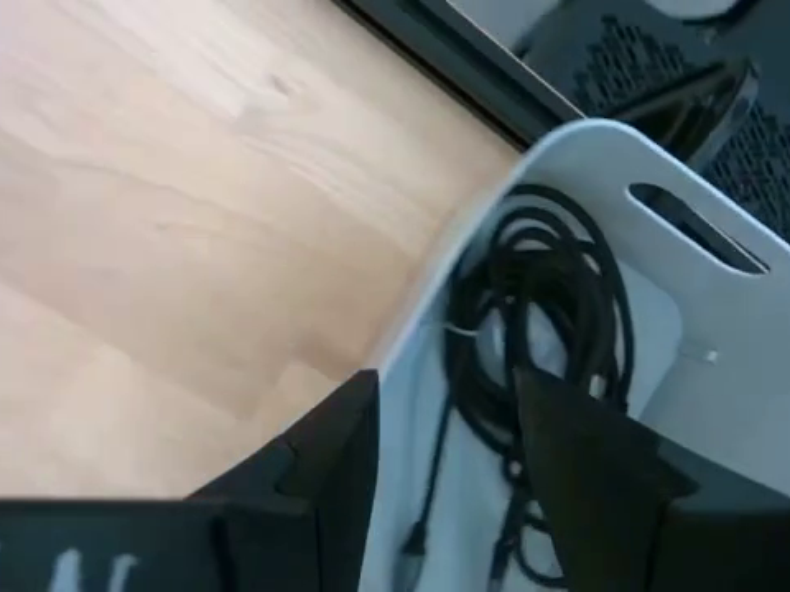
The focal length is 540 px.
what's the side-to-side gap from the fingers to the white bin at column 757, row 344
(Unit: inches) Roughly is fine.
It's 5 inches right.
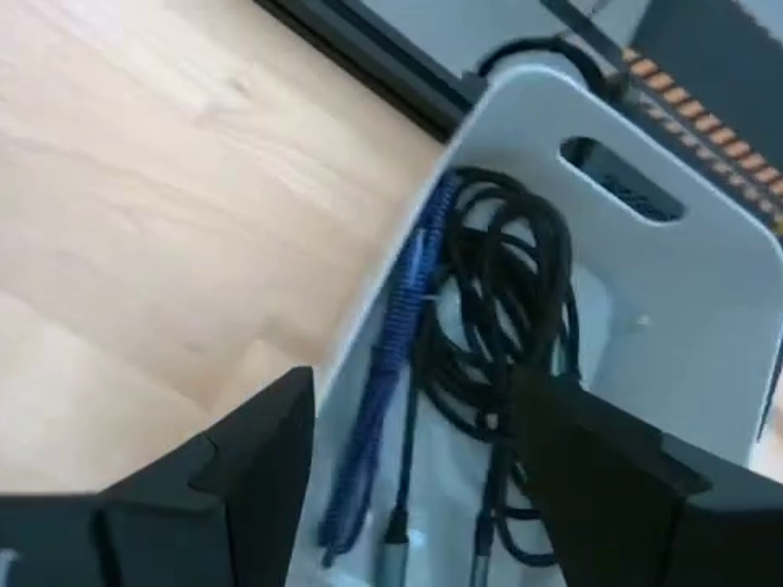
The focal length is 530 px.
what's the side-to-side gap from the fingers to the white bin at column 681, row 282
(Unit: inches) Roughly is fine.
It's 5 inches right.
